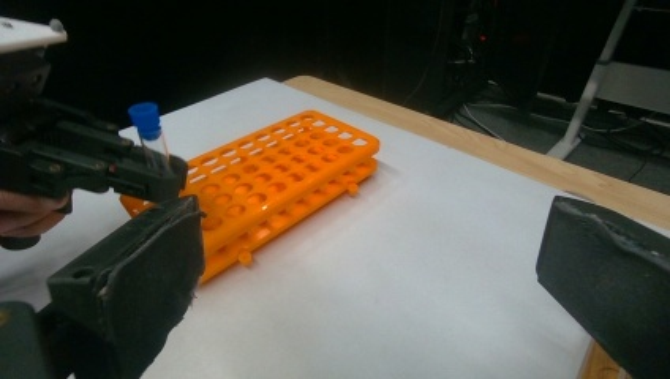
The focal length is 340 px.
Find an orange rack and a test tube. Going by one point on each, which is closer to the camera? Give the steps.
Orange rack: pixel (272, 176), depth ≈ 33.2 cm
Test tube: pixel (143, 112), depth ≈ 20.6 cm
Comparison: 20.6 < 33.2
Answer: test tube
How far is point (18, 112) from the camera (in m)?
0.22
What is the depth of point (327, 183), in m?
0.36
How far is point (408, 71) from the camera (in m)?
1.55
